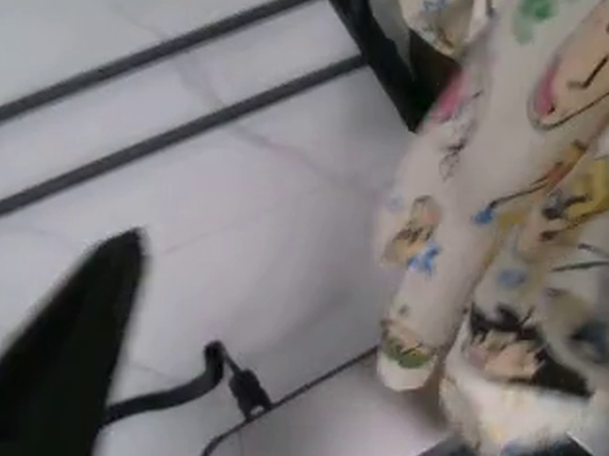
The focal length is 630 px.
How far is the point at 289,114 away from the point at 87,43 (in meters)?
0.332

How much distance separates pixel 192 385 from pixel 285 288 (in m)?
0.166

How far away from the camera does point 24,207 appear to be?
855 millimetres

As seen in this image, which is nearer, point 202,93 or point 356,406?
point 356,406

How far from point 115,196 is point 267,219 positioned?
8.33 inches

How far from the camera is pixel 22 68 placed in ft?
3.111

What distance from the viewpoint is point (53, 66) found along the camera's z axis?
3.112 ft

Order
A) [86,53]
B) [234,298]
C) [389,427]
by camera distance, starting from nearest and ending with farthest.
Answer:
[389,427], [234,298], [86,53]

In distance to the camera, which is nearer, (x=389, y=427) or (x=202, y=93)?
(x=389, y=427)

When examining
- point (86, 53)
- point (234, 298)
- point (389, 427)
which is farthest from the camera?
point (86, 53)

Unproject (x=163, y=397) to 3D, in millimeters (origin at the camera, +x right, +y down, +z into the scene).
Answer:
(-170, 206, 749)

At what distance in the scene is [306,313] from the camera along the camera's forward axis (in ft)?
2.587

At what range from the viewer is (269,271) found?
0.812 metres

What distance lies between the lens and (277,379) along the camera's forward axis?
75.5 centimetres

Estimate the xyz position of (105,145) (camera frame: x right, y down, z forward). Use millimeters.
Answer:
(-278, -114, 890)

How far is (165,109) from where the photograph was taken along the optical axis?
91.0cm

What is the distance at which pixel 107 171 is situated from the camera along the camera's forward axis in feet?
2.851

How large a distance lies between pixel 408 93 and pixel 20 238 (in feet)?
1.844

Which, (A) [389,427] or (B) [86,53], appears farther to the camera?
(B) [86,53]

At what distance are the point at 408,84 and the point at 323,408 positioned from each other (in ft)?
1.758

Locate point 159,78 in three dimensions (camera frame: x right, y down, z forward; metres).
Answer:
(-0.210, -0.217, 0.930)

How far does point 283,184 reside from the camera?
860mm

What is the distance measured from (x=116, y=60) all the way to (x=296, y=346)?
0.502 m
